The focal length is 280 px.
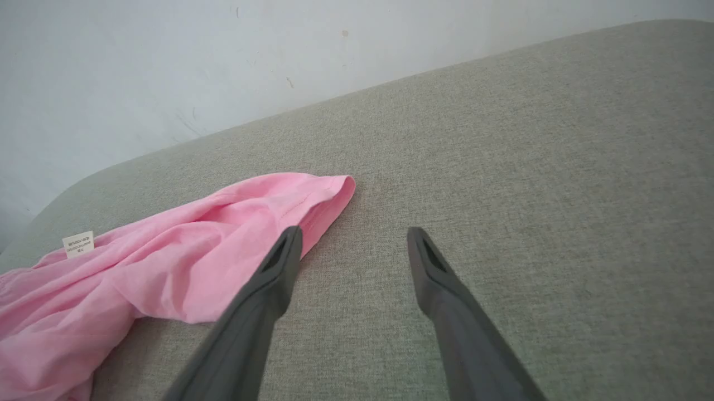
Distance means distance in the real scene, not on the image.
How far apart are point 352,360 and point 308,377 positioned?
2.5 centimetres

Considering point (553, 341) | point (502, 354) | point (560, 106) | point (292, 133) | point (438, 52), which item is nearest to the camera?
point (502, 354)

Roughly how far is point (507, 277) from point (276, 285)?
0.397 feet

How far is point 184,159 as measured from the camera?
0.37 m

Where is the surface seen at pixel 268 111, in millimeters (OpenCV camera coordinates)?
(-173, -178, 554)

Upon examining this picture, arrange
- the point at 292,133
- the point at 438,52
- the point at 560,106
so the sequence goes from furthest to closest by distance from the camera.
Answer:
the point at 438,52 > the point at 292,133 > the point at 560,106

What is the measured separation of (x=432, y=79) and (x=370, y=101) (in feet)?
0.25

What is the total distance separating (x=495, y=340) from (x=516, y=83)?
27.1 centimetres

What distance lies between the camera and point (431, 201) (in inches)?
7.31

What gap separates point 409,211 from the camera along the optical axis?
18.5 centimetres

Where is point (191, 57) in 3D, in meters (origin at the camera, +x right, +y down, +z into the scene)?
(-0.290, -0.253, 0.481)

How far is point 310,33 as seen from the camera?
1.448ft

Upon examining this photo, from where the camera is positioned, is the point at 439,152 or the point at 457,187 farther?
the point at 439,152

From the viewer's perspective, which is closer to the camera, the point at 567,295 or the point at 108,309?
the point at 567,295

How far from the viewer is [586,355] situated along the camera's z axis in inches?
4.49

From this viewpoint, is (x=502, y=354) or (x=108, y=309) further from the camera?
(x=108, y=309)

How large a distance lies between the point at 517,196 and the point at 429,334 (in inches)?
3.94

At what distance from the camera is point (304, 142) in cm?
29.3

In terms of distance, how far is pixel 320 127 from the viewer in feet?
1.02

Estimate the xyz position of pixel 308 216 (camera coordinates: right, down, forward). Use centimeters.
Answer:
(-3.0, 1.1, 18.0)

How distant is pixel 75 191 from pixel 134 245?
39.8cm

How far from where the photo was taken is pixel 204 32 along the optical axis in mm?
448

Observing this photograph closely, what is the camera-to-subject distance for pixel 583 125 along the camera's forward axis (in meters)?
0.20
